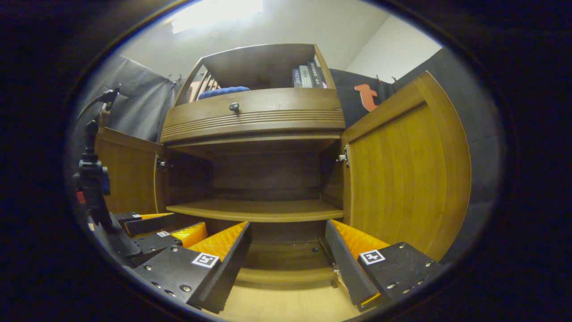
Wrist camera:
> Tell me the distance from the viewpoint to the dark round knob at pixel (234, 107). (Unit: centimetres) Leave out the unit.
30.6
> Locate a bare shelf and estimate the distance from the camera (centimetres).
(257, 209), 41.7 cm
